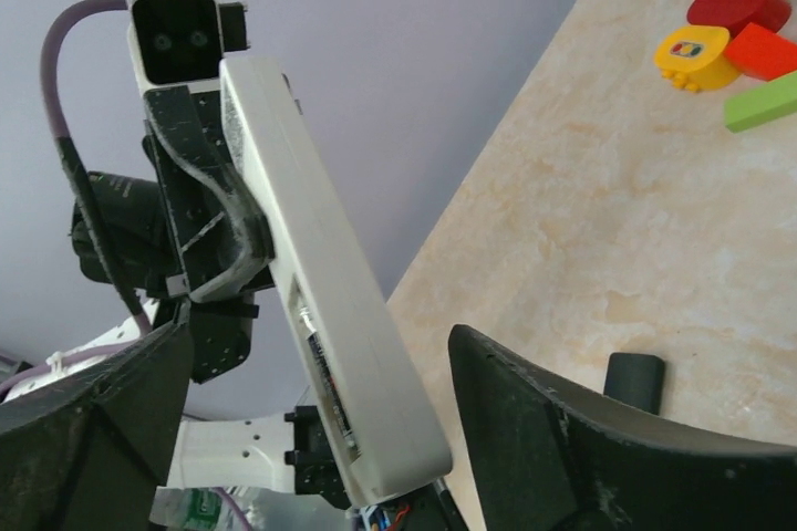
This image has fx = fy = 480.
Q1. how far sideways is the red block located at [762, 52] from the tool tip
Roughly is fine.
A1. 324 mm to the right

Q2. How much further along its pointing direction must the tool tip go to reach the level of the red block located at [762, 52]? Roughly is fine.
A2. 267 mm

